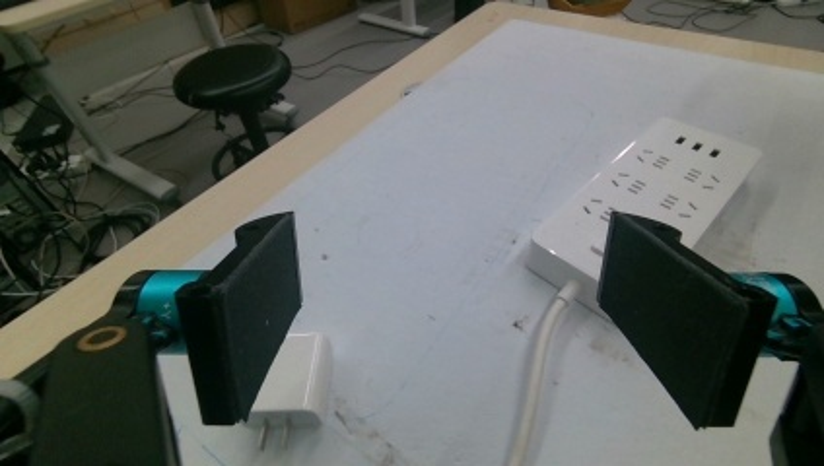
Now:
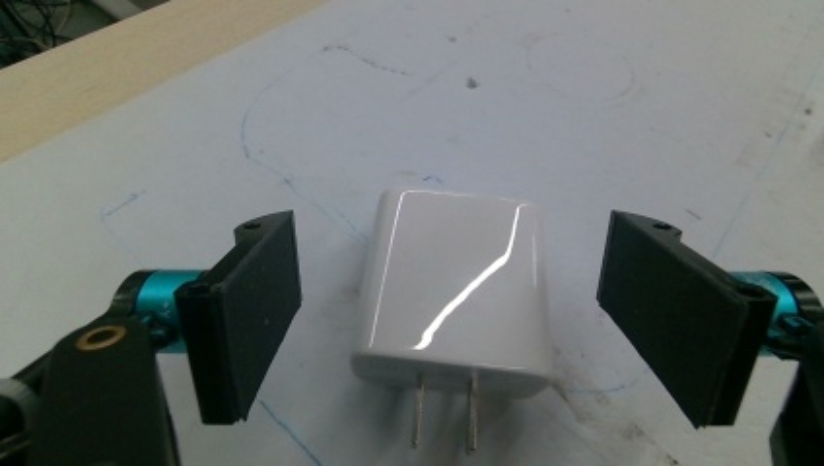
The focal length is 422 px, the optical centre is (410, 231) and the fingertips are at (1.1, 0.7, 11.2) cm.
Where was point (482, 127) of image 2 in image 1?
[325, 285]
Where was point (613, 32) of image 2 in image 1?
[413, 205]
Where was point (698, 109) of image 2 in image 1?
[450, 251]
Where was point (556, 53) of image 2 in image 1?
[376, 227]
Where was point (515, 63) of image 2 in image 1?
[351, 238]
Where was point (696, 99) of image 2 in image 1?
[450, 244]
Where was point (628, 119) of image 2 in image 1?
[408, 265]
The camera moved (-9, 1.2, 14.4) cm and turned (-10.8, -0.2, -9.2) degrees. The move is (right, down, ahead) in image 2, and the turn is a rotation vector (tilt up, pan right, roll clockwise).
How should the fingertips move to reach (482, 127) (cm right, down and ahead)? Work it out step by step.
In image 1: (325, 285)
Lens distortion: small
Without the rotation = (325, 285) rotated by (10.8, 0.2, 9.2) degrees = (326, 191)
Parallax in x = 326 - 482 = -156 px
Pixels from centre = 326 - 410 = -84 px
Depth = (focal length × move right - pixels from centre × move ahead) / parallax = (422 × (-9) - (-84) × 14.4) / (-156) = (-3798 - (-1209.6)) / (-156) = -2588.4 / (-156) = 16.6 cm
Right of the camera = (x - centre x) × depth / focal length = (482 - 410) × 16.6 / 422 = 2.8 cm
Down from the camera = (y - centre y) × depth / focal length = (127 - 231) × 16.6 / 422 = -4.1 cm
Offset = (right, down, depth) - fingertips = (2.8, -4.1, 16.6) - (1.1, 0.7, 11.2) = (1.7, -4.8, 5.4) cm
Between the fingers? no
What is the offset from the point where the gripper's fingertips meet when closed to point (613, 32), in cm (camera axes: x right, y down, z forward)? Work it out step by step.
In image 1: (413, 205)
Lens distortion: small
Without the rotation = (413, 205) rotated by (10.8, 0.2, 9.2) degrees = (425, 125)
Parallax in x = 425 - 613 = -188 px
Pixels from centre = 425 - 410 = 15 px
Depth = (focal length × move right - pixels from centre × move ahead) / parallax = (422 × (-9) - 15 × 14.4) / (-188) = (-3798 - 216) / (-188) = -4014 / (-188) = 21.4 cm
Right of the camera ≈ 10.4 cm
Down from the camera ≈ -10.3 cm
Offset = (right, down, depth) - fingertips = (10.4, -10.3, 21.4) - (1.1, 0.7, 11.2) = (9.3, -11.0, 10.2) cm
Between the fingers? no
